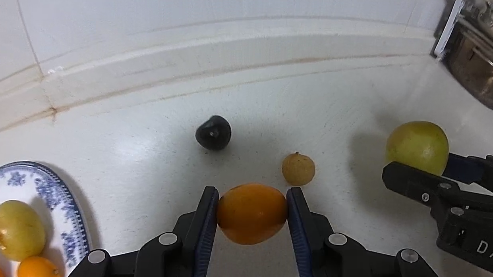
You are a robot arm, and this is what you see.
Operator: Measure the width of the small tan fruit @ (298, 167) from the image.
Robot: ~25 mm
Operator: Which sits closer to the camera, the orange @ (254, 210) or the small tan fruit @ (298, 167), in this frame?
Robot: the orange
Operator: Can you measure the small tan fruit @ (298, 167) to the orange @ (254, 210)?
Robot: ~84 mm
